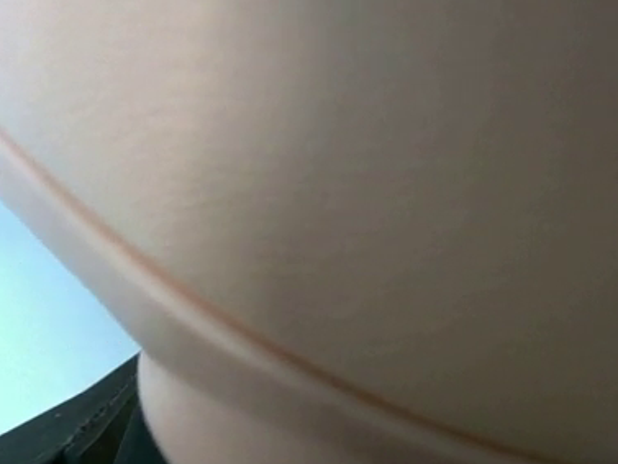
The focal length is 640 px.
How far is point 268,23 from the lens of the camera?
0.051m

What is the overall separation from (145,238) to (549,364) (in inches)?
1.41

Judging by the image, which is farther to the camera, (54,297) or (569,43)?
(54,297)

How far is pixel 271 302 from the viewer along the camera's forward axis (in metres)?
0.053

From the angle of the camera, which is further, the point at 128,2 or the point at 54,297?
the point at 54,297

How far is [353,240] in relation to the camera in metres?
0.051

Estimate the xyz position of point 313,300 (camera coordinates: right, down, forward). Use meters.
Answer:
(0.000, 0.006, 0.053)

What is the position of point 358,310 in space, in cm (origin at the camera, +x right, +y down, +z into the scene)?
(0.4, 0.6, 5.2)

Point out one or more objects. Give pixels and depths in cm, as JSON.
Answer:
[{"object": "shell", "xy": [430, 141], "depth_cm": 4.9}]

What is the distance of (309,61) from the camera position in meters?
0.050

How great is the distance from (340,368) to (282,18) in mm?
28

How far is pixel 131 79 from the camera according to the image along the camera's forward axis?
0.056 metres

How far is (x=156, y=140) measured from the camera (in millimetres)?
55

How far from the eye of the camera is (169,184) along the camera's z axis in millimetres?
55

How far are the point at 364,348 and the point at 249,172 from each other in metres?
0.017

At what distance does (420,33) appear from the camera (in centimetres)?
4.9

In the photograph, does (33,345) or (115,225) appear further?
(33,345)
